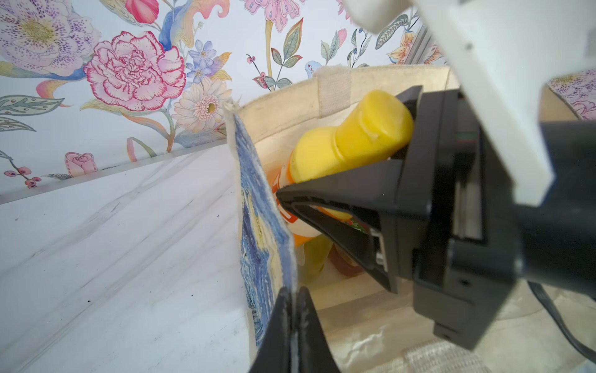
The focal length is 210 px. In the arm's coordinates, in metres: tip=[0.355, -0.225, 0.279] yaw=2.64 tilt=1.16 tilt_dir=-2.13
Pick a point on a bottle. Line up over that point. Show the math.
Bottle: at (375, 131)
Spot straight below the gripper: (272, 344)
Gap right in the image ≈ 0.031 m
Gap up in the image ≈ 0.056 m
Image right, in the arm's axes = (cos(yaw), sin(yaw)) = (cos(2.64), sin(2.64)) = (-0.877, 0.481)
Image up, in the arm's axes = (-sin(yaw), cos(yaw)) = (-0.481, -0.877)
Move = gap right * image right + gap up * image up = 0.031 * (-0.877, 0.481) + 0.056 * (-0.481, -0.877) = (-0.054, -0.034) m
Target = tip + move = (0.355, -0.225) + (-0.054, -0.034) = (0.301, -0.259) m
Length of the move = sqrt((-0.054)^2 + (-0.034)^2) = 0.064 m
Lined up to begin with (within 0.02 m)? 0.064 >= 0.02, so no
